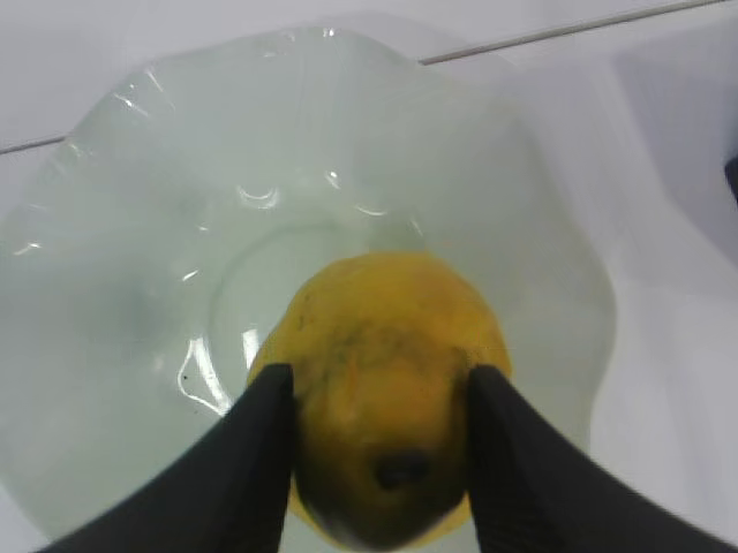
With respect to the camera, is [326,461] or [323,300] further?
[323,300]

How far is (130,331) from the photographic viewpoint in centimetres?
23.2

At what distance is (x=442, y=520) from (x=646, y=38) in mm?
255

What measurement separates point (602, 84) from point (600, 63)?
1.0cm

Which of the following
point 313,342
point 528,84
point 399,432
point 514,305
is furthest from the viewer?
point 528,84

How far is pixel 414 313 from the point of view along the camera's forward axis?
11.5cm

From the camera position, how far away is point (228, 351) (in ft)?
0.816

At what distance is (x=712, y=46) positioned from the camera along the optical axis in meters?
0.269

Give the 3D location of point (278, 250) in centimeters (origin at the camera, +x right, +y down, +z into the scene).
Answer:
(-4.1, -0.3, 25.5)

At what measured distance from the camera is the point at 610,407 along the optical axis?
24.2 centimetres

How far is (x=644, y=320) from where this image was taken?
0.814ft

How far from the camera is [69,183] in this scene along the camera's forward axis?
0.210 m

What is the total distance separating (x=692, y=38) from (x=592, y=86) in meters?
0.054

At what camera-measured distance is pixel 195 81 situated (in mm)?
220

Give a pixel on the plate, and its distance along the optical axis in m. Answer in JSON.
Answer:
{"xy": [138, 230], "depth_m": 0.232}

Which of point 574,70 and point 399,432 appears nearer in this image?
point 399,432

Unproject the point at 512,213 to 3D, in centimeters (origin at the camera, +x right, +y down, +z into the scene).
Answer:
(6.3, -2.0, 25.4)

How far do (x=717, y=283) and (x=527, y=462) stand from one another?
213 mm
